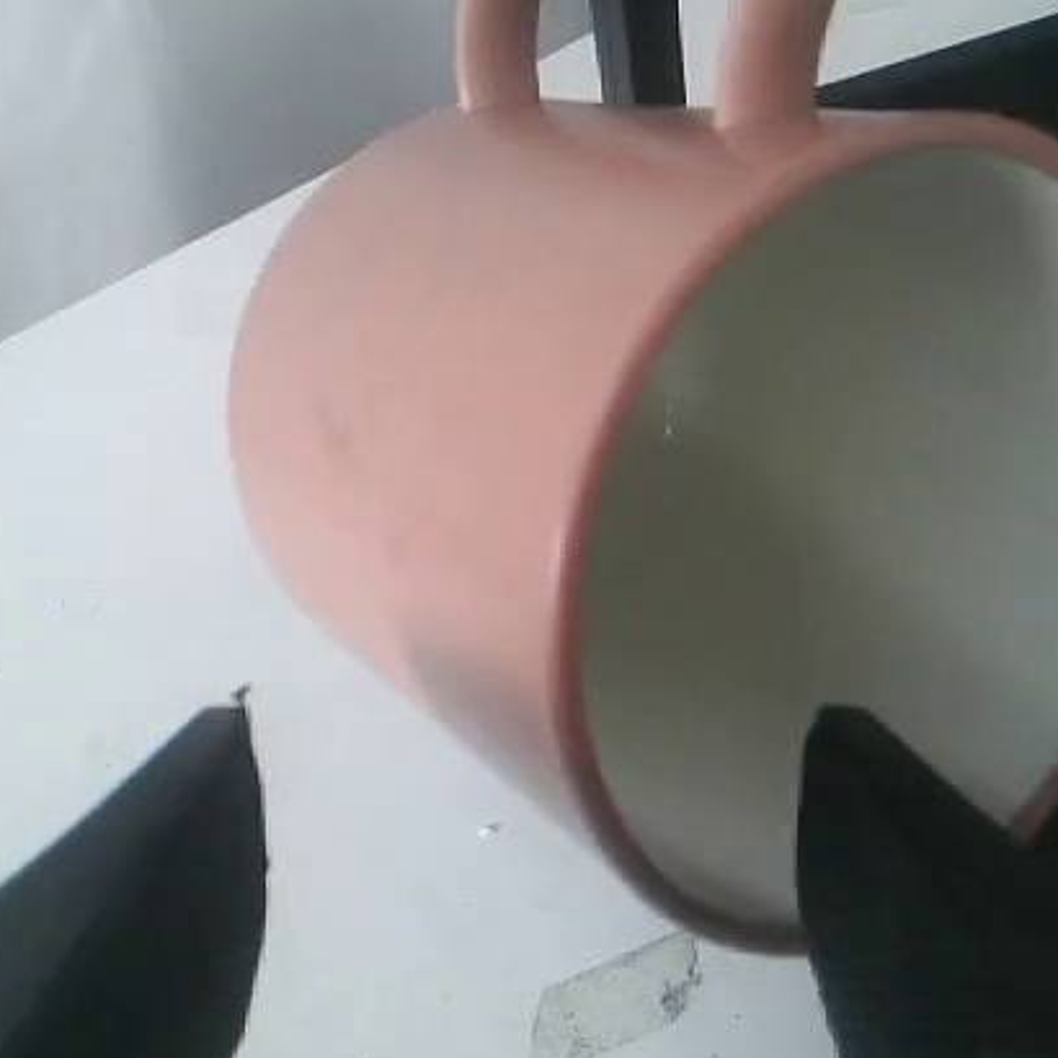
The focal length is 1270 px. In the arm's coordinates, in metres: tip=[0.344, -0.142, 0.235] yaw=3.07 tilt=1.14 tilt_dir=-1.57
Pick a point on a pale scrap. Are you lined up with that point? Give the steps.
Pale scrap: at (612, 1005)
Where the gripper would land if lowered straight down: (532, 797)
Offset right in the image ≈ -0.011 m (as if seen from straight overhead; perspective puts the point's pixel right of the landing spot)
Offset up in the image ≈ 0.068 m (as if seen from straight overhead; perspective puts the point's pixel below the landing spot)
Image right, in the arm's axes = (cos(yaw), sin(yaw)) = (cos(3.07), sin(3.07)) = (-0.997, 0.072)
Image up, in the arm's axes = (-sin(yaw), cos(yaw)) = (-0.072, -0.997)
Move = offset right × image right + offset up × image up = -0.011 × (-0.997, 0.072) + 0.068 × (-0.072, -0.997) = (0.006, -0.069) m
Goal = tip + move = (0.344, -0.142) + (0.006, -0.069) = (0.350, -0.211) m
Length of the move = √(0.006² + (-0.069)²) = 0.069 m
Lined up (within 0.02 m)? 0.069 ≥ 0.02, so no
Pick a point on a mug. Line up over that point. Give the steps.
Mug: at (445, 442)
Where the gripper would land if lowered straight down: (532, 797)
Offset right in the image ≈ -0.004 m
Offset up in the image ≈ 0.021 m
Image right, in the arm's axes = (cos(yaw), sin(yaw)) = (cos(3.07), sin(3.07)) = (-0.997, 0.072)
Image up, in the arm's axes = (-sin(yaw), cos(yaw)) = (-0.072, -0.997)
Move = offset right × image right + offset up × image up = -0.004 × (-0.997, 0.072) + 0.021 × (-0.072, -0.997) = (0.002, -0.021) m
Goal = tip + move = (0.344, -0.142) + (0.002, -0.021) = (0.346, -0.163) m
Length of the move = √(0.002² + (-0.021)²) = 0.021 m
Lined up before the move (within 0.02 m)? 0.021 ≥ 0.02, so no
